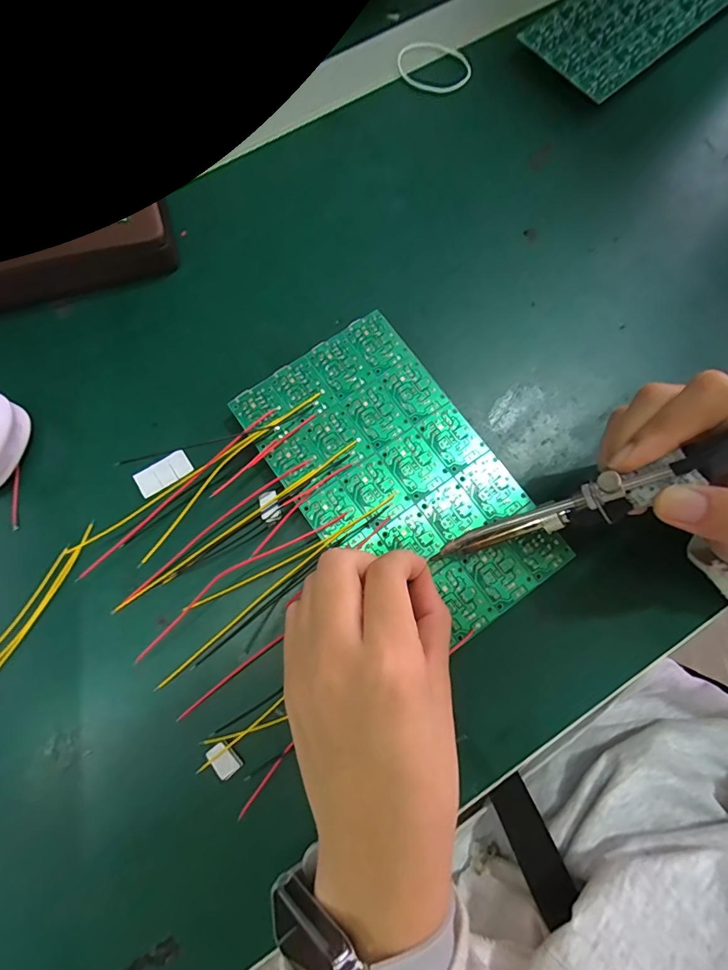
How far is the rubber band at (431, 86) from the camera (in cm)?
31.9
